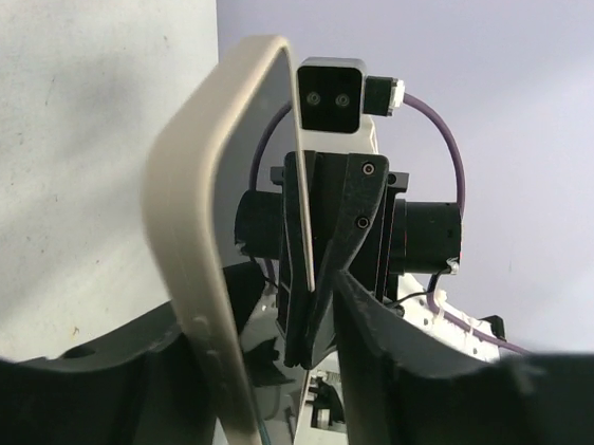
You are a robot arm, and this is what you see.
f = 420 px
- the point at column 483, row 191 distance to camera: 74.7 centimetres
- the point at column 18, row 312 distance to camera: 28.0 centimetres
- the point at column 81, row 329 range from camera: 35.4 centimetres
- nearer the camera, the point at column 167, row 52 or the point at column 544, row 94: the point at column 167, row 52
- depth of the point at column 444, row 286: 83.9 centimetres
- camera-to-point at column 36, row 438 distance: 3.7 centimetres
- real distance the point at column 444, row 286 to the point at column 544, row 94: 39.2 centimetres
